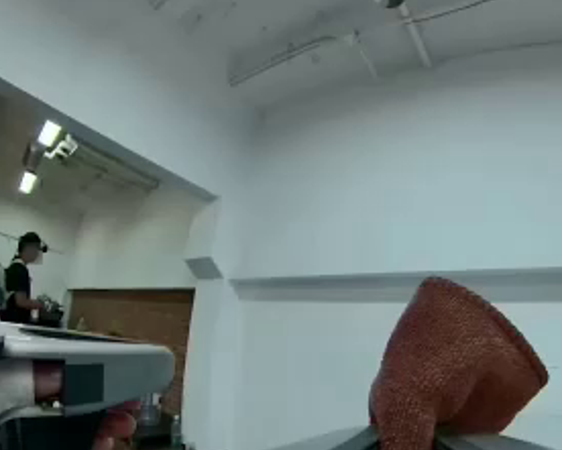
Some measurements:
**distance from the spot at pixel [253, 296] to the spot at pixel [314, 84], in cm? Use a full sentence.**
The estimated distance from the spot at pixel [314, 84] to the spot at pixel [253, 296] is 173.2 cm.

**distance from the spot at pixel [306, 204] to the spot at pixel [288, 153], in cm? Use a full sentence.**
The estimated distance from the spot at pixel [288, 153] to the spot at pixel [306, 204] is 56.0 cm.

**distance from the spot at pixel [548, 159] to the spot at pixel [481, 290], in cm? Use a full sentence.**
The estimated distance from the spot at pixel [481, 290] to the spot at pixel [548, 159] is 78.1 cm.

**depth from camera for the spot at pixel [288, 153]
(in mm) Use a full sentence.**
The depth of the spot at pixel [288, 153] is 2507 mm.

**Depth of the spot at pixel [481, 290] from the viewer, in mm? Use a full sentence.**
The spot at pixel [481, 290] has a depth from the camera of 1286 mm.

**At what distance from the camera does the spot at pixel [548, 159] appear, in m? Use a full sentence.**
The camera is separated from the spot at pixel [548, 159] by 1.144 m.

